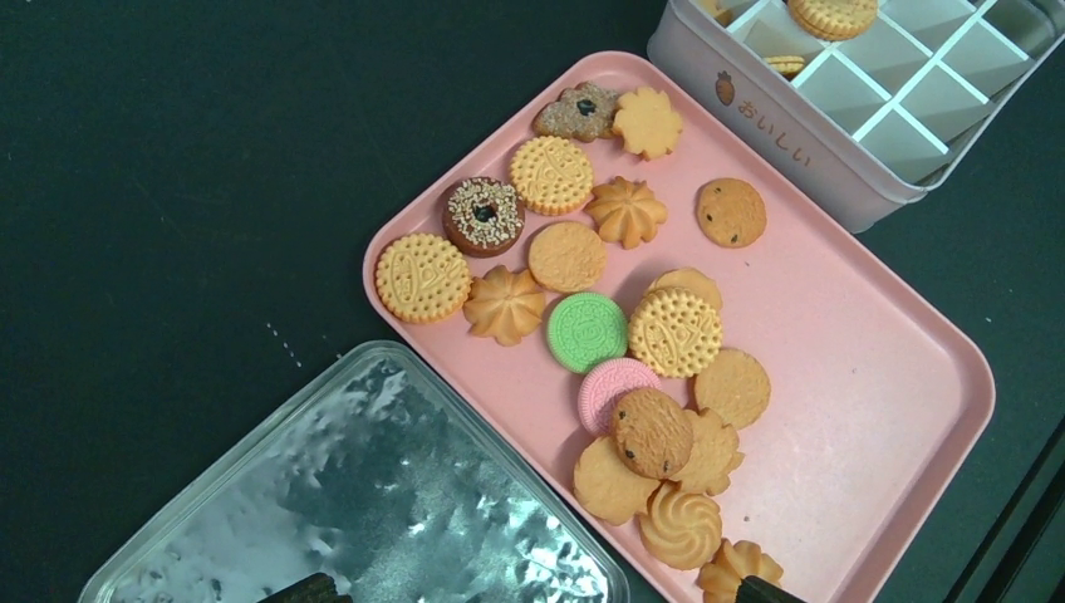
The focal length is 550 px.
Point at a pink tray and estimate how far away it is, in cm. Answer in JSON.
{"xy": [863, 436], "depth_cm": 29.4}
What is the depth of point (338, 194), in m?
0.303
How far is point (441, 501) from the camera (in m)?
0.266
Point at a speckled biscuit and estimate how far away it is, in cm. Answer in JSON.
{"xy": [652, 434], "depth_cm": 26.0}
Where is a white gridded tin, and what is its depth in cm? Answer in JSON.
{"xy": [867, 128], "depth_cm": 28.4}
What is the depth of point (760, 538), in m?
0.275
